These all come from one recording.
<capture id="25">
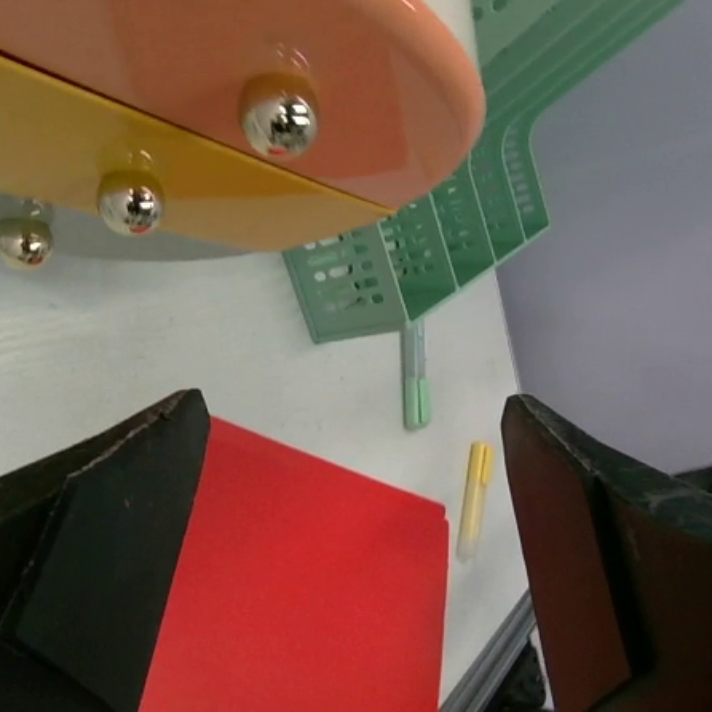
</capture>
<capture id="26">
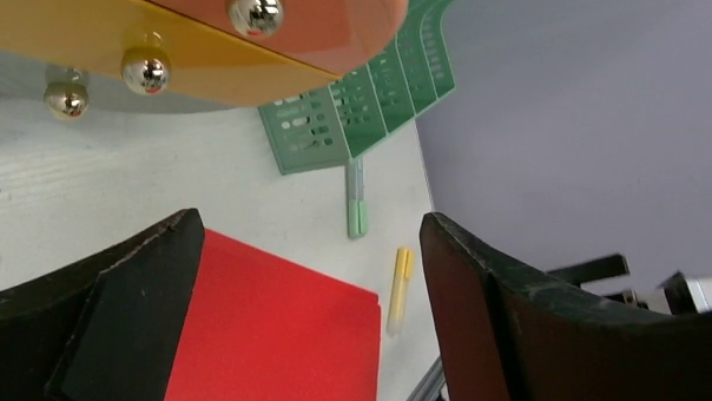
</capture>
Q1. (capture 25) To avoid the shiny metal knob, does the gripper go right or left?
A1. right

